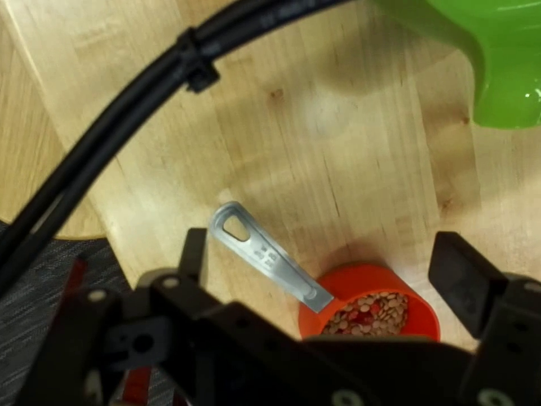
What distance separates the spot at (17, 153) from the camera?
Close to 19.6 in.
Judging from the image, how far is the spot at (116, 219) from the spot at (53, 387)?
My estimate is 6.1 in.
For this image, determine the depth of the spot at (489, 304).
I'd say 5.1 in.
